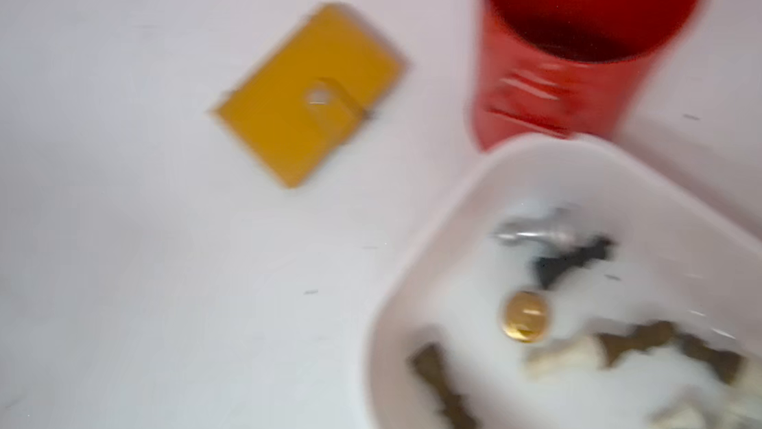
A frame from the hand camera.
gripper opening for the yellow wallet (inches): 4.2
